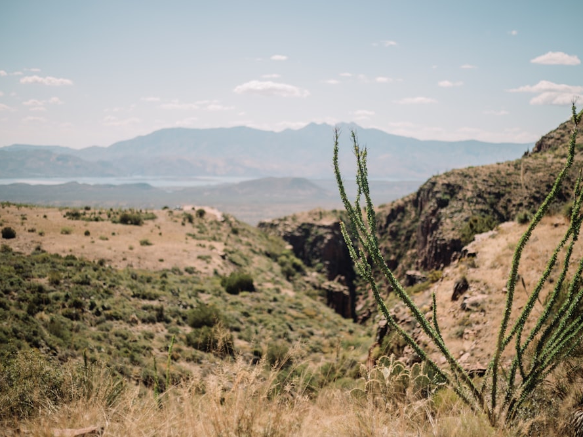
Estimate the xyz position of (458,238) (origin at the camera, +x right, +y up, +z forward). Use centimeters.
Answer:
(2151, -257, 4422)

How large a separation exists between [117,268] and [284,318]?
45.8 feet

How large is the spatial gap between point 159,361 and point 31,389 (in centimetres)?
1150

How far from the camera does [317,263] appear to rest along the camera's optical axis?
73.3m

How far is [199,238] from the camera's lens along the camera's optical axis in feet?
156

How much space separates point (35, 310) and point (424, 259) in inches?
1848

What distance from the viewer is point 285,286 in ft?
142

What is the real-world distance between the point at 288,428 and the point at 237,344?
57.3ft

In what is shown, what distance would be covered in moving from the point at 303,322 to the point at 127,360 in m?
16.0

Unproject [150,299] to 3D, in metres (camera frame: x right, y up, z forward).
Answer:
(-9.44, -5.48, 23.81)

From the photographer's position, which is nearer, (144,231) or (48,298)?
(48,298)

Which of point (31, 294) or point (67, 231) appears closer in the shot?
point (31, 294)

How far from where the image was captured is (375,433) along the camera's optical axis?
149 inches

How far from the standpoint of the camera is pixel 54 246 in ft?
95.7

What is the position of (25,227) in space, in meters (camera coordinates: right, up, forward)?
(-23.67, -0.84, 32.07)

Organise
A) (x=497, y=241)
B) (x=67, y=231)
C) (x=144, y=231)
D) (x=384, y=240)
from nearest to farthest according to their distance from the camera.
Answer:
(x=497, y=241) → (x=67, y=231) → (x=144, y=231) → (x=384, y=240)

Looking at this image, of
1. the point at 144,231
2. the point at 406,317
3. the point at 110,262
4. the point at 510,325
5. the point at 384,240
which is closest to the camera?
the point at 510,325

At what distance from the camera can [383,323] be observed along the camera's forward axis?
14.4m

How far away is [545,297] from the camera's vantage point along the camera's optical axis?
8.96 metres

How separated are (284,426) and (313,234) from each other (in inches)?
2920

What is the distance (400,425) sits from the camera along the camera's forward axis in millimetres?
4178

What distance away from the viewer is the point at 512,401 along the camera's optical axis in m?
4.55

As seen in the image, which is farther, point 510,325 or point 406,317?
point 406,317
